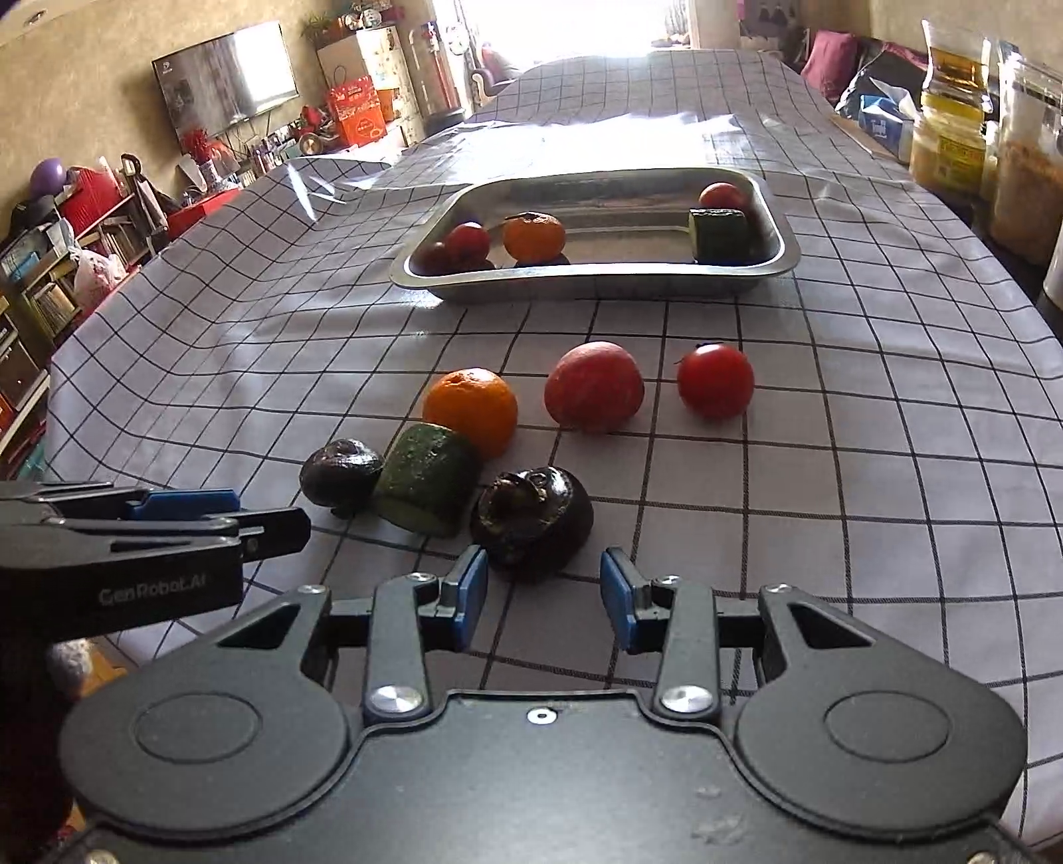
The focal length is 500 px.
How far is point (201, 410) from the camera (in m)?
0.294
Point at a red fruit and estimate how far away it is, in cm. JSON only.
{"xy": [596, 388], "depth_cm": 19.3}
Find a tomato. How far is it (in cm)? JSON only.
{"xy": [714, 376], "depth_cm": 19.4}
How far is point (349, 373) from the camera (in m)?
0.282
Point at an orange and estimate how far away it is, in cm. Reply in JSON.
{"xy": [474, 403], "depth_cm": 19.6}
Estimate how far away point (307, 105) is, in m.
2.964
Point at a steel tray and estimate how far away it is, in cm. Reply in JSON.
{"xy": [625, 220], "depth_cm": 35.2}
